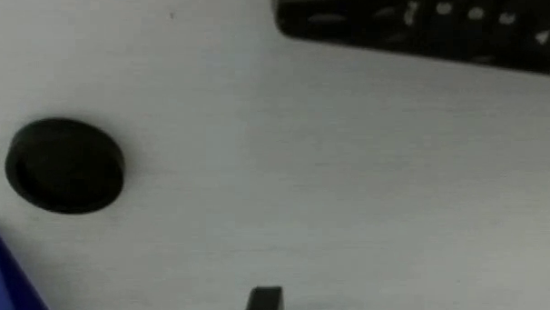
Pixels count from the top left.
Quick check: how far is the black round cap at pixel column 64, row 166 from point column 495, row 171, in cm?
about 13.6 centimeters
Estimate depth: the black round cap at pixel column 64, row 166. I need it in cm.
about 20.1 centimeters
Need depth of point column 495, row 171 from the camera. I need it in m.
about 0.218 meters
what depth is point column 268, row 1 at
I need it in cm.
about 17.4 centimeters
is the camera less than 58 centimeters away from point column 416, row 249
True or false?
true
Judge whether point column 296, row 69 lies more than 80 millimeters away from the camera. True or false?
true
